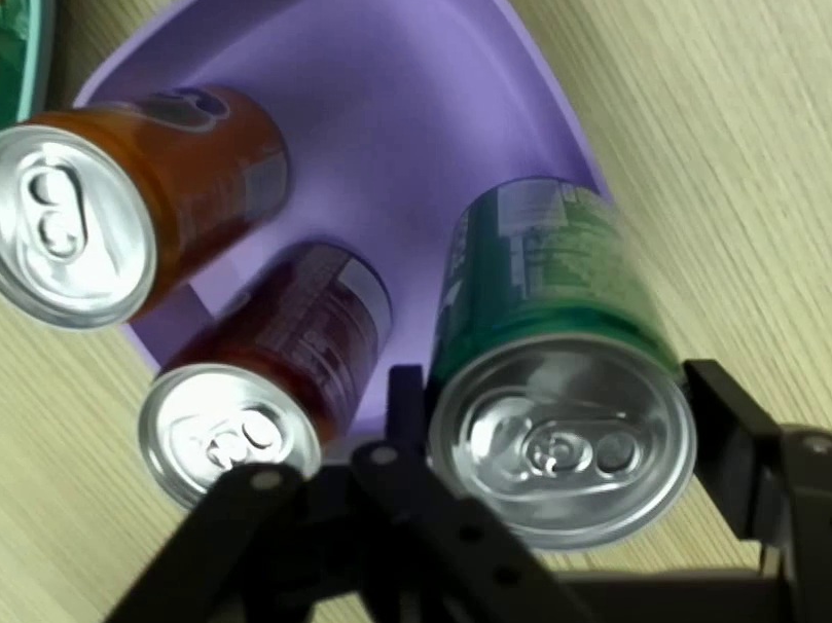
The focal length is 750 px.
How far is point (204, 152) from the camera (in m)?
0.217
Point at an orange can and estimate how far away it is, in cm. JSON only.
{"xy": [119, 187], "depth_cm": 18.4}
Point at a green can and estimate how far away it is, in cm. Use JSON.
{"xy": [563, 439], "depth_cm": 14.6}
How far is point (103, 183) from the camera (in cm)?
18.5
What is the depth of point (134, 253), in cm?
19.0
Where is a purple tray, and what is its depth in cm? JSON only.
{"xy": [381, 51], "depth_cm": 26.4}
